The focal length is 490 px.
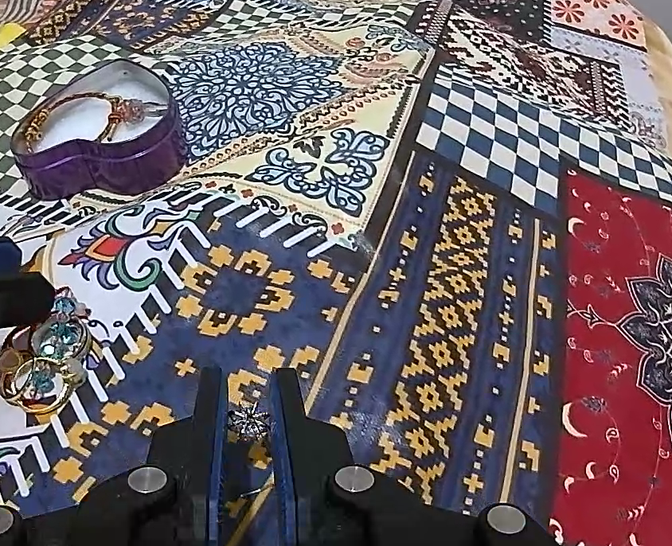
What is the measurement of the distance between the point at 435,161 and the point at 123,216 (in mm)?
145

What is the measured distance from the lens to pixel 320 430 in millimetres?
97

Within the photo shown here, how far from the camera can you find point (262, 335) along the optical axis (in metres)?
0.158

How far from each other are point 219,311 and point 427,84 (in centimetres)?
17.6

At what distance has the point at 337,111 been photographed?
24.7cm

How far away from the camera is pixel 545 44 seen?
1.569 feet

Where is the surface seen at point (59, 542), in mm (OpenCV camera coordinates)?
(-41, 43, 59)

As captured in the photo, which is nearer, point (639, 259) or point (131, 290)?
point (131, 290)

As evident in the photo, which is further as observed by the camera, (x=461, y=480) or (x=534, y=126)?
(x=534, y=126)

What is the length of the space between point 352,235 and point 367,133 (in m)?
0.058

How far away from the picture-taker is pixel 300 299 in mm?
169

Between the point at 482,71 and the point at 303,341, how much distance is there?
0.961 feet

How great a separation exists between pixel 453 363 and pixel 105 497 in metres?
0.123

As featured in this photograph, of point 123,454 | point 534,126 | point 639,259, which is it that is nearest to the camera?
point 123,454

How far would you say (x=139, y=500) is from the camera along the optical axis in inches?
2.70

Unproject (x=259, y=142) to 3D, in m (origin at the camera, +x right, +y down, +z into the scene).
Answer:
(-0.038, -0.067, 0.246)

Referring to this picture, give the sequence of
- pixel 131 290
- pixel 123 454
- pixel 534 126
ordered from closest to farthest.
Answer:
pixel 123 454
pixel 131 290
pixel 534 126

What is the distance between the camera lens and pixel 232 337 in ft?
0.517

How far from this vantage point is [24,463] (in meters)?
0.115

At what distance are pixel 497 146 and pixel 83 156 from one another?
0.713 feet

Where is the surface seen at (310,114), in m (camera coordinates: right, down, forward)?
(-0.011, -0.084, 0.252)

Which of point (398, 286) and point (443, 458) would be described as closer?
point (443, 458)

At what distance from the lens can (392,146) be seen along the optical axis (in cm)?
22.3
